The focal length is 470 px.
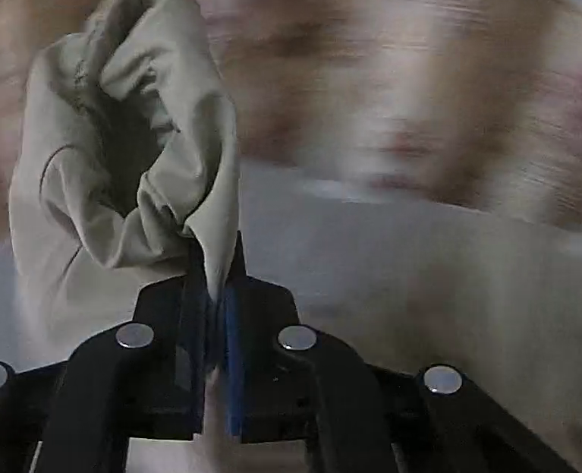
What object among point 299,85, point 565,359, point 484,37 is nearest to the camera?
point 565,359

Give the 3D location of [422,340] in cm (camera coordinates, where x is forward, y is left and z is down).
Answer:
(37.8, -11.1, 9.0)

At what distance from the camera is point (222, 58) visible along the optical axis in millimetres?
446

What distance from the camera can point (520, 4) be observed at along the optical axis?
17.70 inches

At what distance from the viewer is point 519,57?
1.640 feet

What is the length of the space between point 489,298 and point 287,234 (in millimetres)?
208

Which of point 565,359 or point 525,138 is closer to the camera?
point 565,359

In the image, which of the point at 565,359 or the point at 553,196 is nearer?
the point at 565,359

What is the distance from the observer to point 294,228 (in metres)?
0.448

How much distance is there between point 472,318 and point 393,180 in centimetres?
18.4

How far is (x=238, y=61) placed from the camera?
0.466 meters

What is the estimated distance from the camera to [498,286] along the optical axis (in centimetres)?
43.6

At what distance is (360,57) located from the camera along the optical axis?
449mm

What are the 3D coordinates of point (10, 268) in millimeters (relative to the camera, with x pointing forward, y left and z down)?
(346, 233, 37)

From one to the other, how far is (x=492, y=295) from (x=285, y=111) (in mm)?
328

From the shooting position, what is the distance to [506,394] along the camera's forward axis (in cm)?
35.1

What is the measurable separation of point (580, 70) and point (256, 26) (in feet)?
1.244

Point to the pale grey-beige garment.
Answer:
[130,146]
